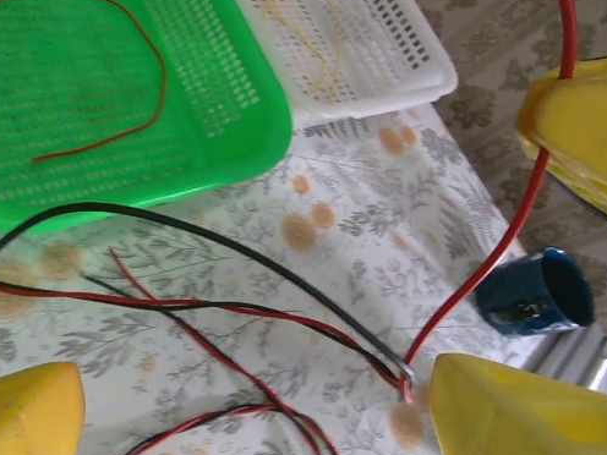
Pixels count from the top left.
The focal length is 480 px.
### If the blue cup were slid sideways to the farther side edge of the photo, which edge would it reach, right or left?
left

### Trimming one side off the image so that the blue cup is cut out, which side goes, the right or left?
right

